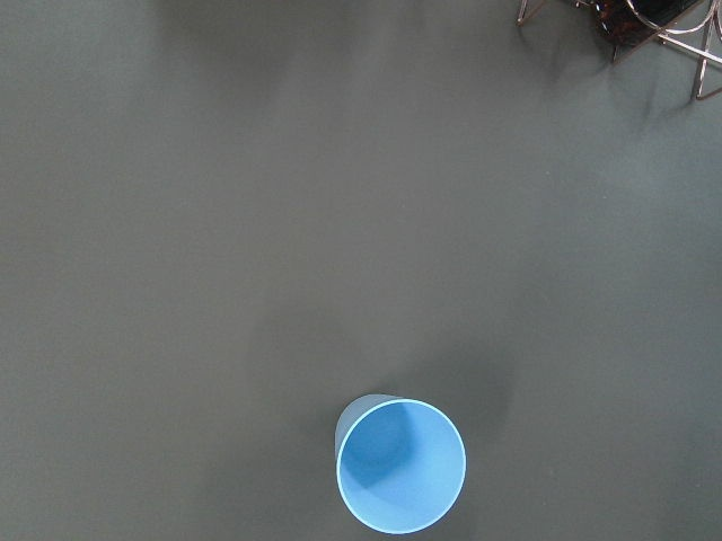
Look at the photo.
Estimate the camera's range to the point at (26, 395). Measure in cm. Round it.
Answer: Maybe 34 cm.
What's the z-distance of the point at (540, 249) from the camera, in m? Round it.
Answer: 0.42 m, roughly.
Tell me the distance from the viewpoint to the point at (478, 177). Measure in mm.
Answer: 410 mm or so.
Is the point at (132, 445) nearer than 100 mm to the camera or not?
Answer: No.
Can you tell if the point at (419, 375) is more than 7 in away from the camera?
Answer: Yes.
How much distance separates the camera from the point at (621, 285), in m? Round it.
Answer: It's about 0.43 m away.
